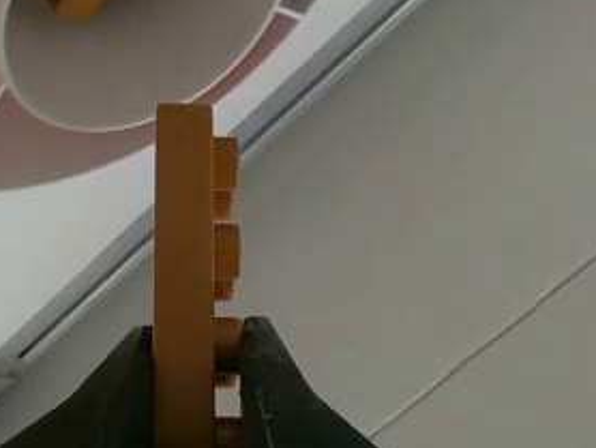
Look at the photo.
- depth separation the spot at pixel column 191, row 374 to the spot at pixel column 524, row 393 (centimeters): 30.6
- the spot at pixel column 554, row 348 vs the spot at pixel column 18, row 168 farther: spot at pixel column 554, row 348
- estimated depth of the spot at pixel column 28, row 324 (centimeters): 47.9
